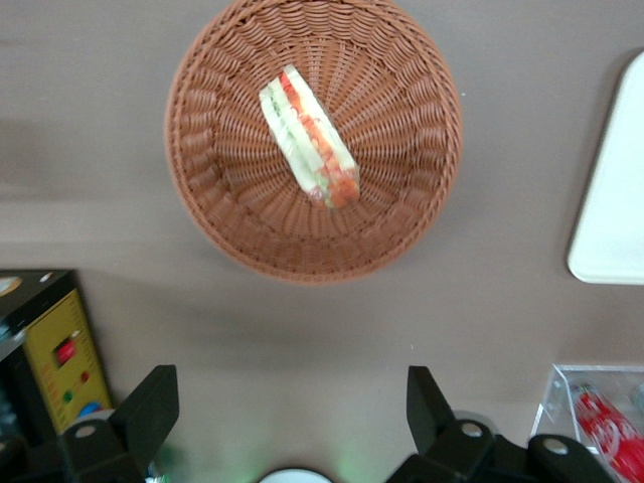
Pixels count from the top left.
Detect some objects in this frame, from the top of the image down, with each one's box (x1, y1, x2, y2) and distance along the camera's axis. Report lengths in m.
1. brown wicker basket: [165, 0, 461, 284], 0.403 m
2. white tray: [568, 53, 644, 285], 0.474 m
3. wrapped sandwich: [260, 65, 359, 208], 0.327 m
4. yellow and black box: [0, 270, 111, 445], 0.456 m
5. clear plastic container: [531, 364, 644, 463], 0.551 m
6. red soda bottle: [571, 380, 644, 483], 0.446 m

